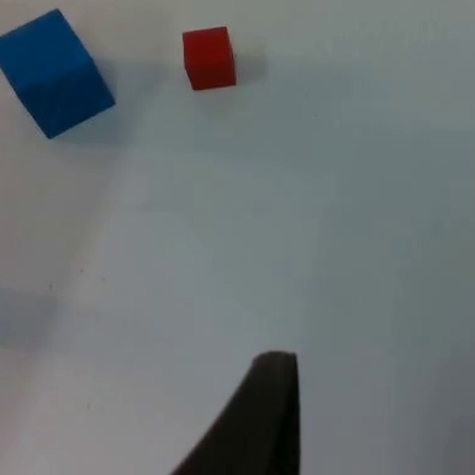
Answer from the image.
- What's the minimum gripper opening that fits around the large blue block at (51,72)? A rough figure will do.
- Approximately 49mm
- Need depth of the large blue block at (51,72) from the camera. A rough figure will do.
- Approximately 456mm
